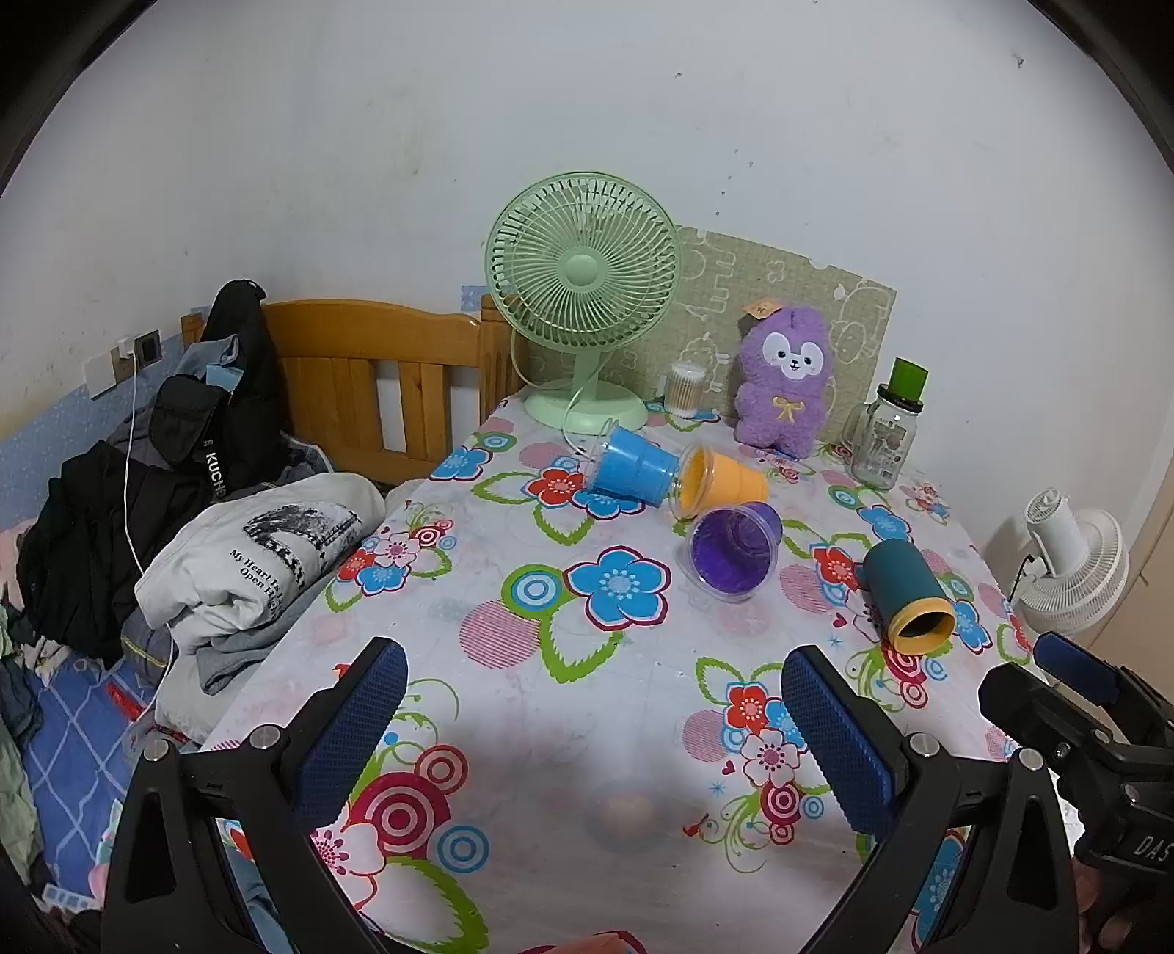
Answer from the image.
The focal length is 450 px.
After swapping the positions of the green lid seen at 906,381 and the green fan seen at 582,293 in an editor, which side of the green fan seen at 582,293 is the green lid seen at 906,381 on, left or right? Answer: left
If the blue cup seen at 631,465 were used as a stand-in for the size of the purple plush toy seen at 781,385, would that underestimate or overestimate the size of the purple plush toy seen at 781,385? Answer: underestimate
If x were measured leftward from the right edge, which of the green lid seen at 906,381 and the image centre would have the higher x, the object or the centre? Answer: the centre
Which of the small swab jar seen at 687,389 or the purple cup seen at 733,547 has the larger y coordinate if y increases downward in the image? Answer: the purple cup
If the purple plush toy seen at 781,385 and the blue cup seen at 631,465 were each packed in a box cut exactly to size, which box would the purple plush toy seen at 781,385 go into, the bigger box or the smaller box? Answer: the bigger box
